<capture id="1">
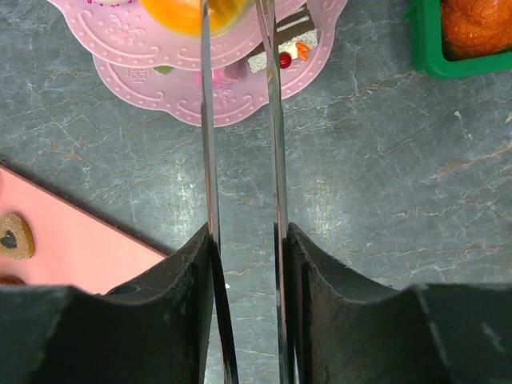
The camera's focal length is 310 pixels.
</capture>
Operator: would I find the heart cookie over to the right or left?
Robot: left
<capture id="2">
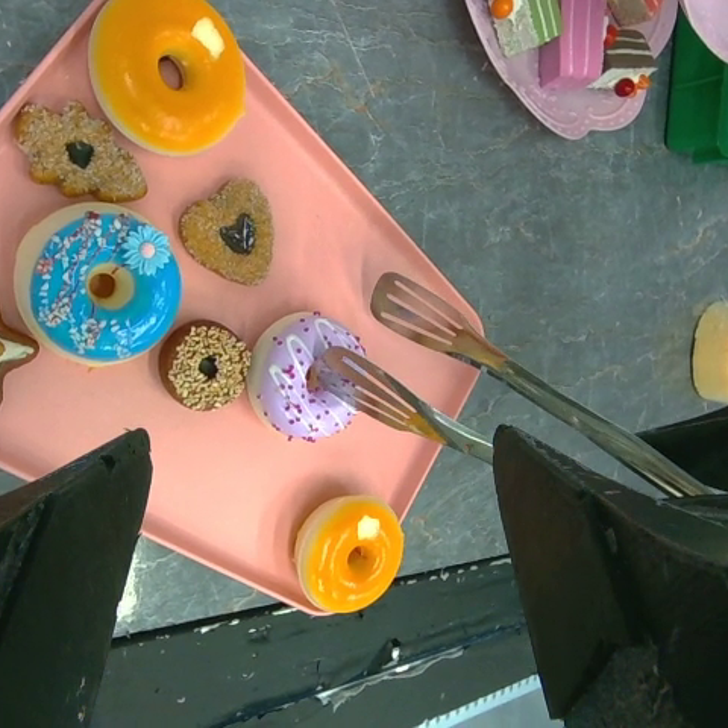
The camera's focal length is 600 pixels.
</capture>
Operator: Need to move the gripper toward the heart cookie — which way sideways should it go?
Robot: left
